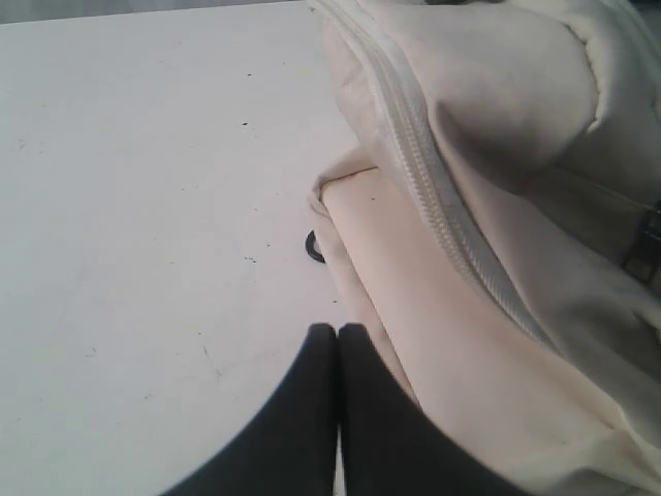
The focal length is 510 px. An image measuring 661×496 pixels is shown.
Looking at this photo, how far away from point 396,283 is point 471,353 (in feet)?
0.194

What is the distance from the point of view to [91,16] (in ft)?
2.087

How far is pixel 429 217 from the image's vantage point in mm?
136

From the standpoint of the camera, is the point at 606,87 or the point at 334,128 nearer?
the point at 606,87

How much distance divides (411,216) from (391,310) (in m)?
0.066

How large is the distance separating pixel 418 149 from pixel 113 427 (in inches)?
7.92

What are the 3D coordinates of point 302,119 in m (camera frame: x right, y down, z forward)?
(-0.023, -0.091, 0.436)

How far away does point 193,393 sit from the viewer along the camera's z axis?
253 mm

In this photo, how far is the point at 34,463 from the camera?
231mm

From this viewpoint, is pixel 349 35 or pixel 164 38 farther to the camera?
pixel 164 38

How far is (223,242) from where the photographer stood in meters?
0.332

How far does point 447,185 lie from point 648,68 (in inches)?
2.85

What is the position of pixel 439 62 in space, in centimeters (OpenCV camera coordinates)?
(3.1, -4.6, 14.5)

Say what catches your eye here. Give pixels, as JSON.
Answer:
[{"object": "small dark ring", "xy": [311, 245]}]

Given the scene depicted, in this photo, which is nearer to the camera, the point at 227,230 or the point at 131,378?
the point at 131,378

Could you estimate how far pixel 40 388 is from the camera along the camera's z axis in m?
0.259

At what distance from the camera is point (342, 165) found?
0.347m

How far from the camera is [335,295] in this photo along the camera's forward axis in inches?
11.62
